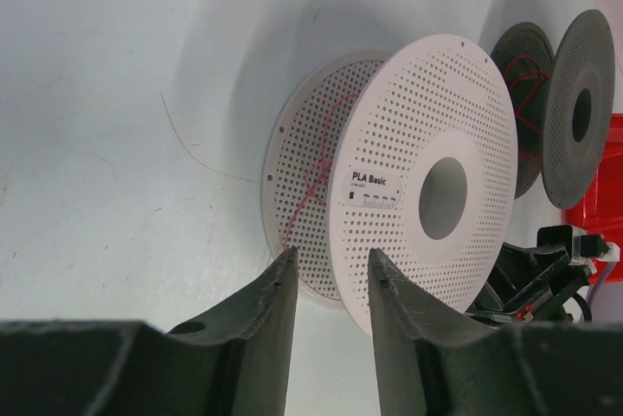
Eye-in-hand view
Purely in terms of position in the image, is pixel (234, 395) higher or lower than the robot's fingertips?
lower
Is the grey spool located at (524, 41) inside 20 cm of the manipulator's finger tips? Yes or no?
no
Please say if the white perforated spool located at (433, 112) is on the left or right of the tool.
right
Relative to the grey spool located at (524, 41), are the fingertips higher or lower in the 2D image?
lower
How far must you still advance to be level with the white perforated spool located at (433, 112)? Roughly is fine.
4 in
